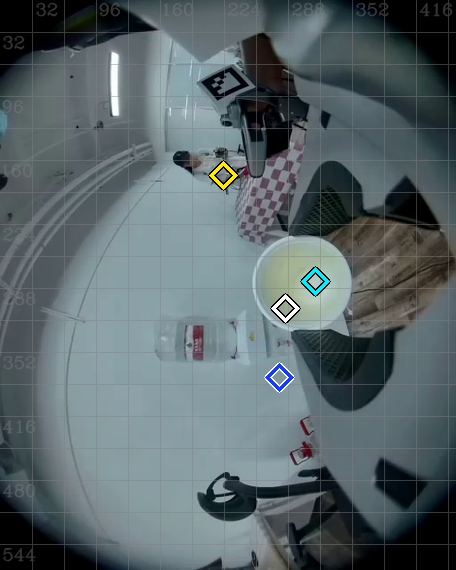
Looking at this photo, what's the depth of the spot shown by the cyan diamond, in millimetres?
89 millimetres
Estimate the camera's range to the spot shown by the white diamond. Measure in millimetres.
94 millimetres
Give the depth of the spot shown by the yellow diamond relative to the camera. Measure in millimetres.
1199 millimetres
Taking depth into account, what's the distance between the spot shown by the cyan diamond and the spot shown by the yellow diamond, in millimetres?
1610 millimetres
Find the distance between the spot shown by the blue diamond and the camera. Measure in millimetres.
785 millimetres
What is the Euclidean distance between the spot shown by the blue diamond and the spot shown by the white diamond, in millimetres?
980 millimetres
